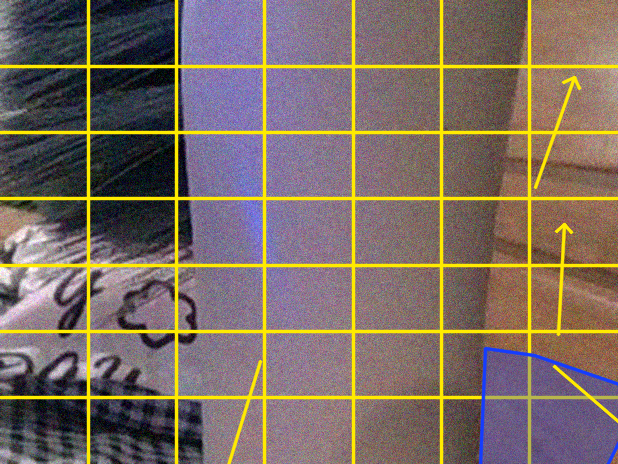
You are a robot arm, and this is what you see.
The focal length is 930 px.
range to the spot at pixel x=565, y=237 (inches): 25
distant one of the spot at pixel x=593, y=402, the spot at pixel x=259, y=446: spot at pixel x=593, y=402
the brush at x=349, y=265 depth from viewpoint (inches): 3
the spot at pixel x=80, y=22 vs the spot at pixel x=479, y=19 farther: spot at pixel x=80, y=22
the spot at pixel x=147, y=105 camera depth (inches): 4
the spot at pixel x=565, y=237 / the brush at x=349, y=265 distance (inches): 23
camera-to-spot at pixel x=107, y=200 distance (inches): 4
